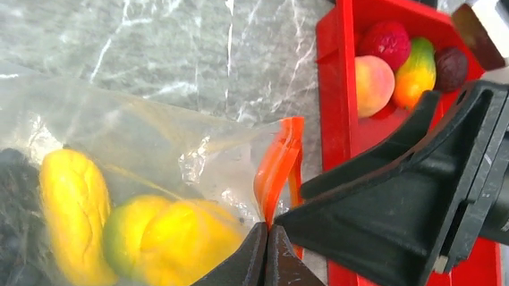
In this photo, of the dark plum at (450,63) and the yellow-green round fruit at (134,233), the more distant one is the dark plum.
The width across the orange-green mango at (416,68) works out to five centimetres.
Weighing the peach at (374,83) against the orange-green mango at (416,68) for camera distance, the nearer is the peach.
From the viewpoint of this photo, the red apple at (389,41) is forty-four centimetres away.
